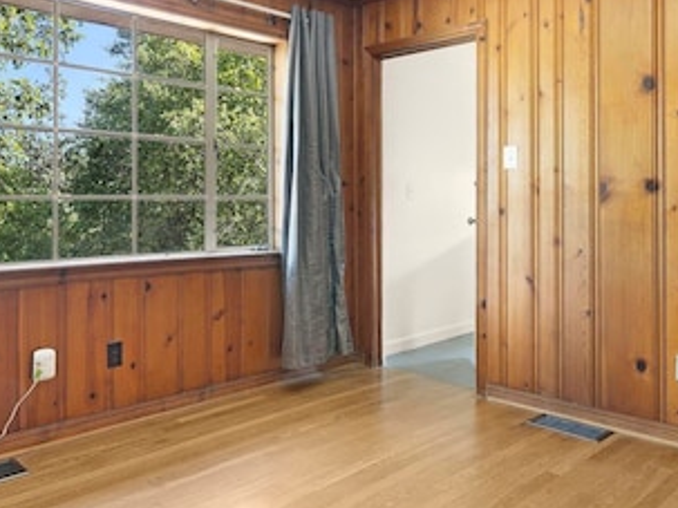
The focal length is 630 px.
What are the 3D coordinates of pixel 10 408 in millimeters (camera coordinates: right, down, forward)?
(-1429, 665, 2635)

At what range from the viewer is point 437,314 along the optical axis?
5.06 m

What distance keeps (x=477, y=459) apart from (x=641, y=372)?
95cm

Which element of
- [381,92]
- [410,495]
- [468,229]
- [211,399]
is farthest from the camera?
[468,229]

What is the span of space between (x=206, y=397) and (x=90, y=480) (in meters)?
1.01

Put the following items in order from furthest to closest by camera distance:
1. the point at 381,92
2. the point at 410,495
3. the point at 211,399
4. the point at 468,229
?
the point at 468,229 > the point at 381,92 > the point at 211,399 > the point at 410,495

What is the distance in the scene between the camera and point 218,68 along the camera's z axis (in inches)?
139

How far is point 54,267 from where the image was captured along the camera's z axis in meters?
2.75

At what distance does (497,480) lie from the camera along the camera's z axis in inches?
100.0

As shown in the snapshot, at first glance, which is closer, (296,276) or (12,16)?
(12,16)

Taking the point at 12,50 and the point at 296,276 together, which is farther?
the point at 296,276

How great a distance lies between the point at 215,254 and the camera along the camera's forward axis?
11.3ft

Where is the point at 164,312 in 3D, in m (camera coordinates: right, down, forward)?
(-0.91, 0.30, 3.19)

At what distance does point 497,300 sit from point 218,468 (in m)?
1.82

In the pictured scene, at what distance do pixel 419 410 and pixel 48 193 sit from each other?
84.4 inches

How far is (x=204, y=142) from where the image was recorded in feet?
11.3

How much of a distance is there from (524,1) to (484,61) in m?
0.36

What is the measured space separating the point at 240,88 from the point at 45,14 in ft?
3.83

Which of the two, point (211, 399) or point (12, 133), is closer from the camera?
point (12, 133)

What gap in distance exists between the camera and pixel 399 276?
4.55 metres

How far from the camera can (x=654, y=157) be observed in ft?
9.88

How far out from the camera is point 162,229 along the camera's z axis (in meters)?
3.26

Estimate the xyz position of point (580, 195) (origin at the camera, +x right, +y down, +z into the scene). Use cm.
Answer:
(119, -30, 325)
